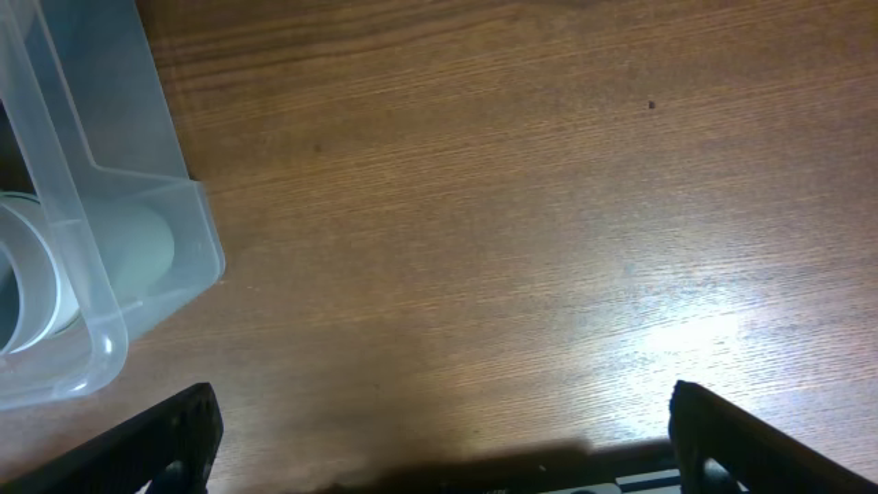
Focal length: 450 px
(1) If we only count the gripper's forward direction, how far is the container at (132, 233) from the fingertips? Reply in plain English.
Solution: 17.5 cm along the approach axis.
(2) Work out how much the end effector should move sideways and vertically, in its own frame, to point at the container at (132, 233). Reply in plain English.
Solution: Go 18.6 cm left and 3.4 cm down.
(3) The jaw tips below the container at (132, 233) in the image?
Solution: Yes.
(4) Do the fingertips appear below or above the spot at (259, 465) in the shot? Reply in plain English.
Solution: In the shot, the fingertips are above the spot at (259, 465).
